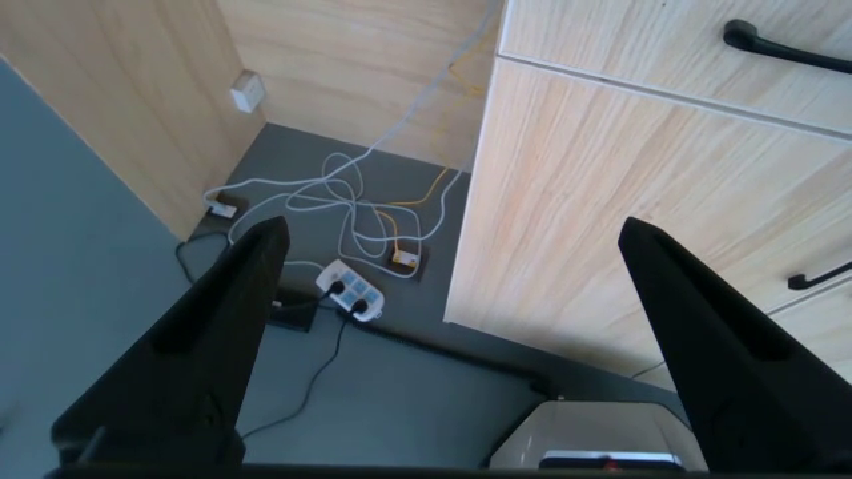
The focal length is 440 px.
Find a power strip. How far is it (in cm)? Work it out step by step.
Pixel: (354, 288)
Edges: (323, 270), (379, 316)
Size in the image = sqrt((379 - 323)^2 + (316 - 270)^2) = 72 px
Physical size: about 17.0 cm
Depth = focal length * physical size / size in the image = 440 * 17.0 / 72 = 103.9 cm
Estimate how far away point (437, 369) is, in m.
0.978
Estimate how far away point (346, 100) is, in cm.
109.9
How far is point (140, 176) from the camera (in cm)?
90.6
